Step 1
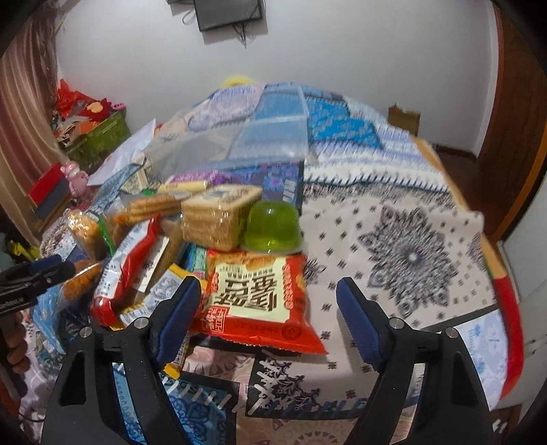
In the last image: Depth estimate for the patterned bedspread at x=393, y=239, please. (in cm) 16.4 centimetres
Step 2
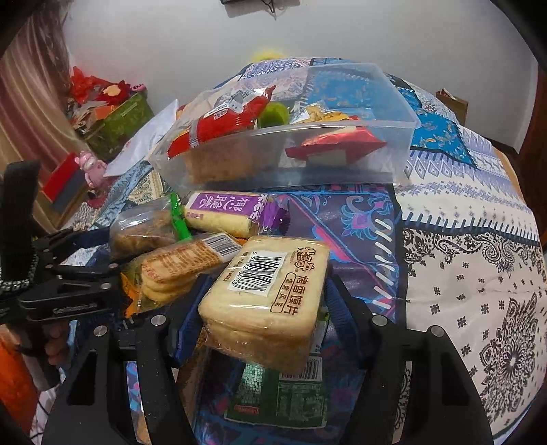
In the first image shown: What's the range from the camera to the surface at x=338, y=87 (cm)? 111.8 centimetres
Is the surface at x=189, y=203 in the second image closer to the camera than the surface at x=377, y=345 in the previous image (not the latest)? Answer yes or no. no
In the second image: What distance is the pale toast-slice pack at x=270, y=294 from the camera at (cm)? 9.2 centimetres
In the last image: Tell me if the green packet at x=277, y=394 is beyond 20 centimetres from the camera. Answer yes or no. no
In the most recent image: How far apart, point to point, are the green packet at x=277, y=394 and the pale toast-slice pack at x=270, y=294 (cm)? 5.9 centimetres
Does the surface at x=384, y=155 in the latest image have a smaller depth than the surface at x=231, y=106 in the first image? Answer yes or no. yes
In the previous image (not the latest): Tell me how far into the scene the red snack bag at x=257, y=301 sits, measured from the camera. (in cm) 12.6 centimetres
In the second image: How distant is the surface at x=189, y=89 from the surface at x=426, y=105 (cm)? 146.9 centimetres
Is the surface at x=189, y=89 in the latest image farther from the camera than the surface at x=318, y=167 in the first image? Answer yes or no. yes
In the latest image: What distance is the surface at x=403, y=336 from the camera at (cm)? 6.2 centimetres
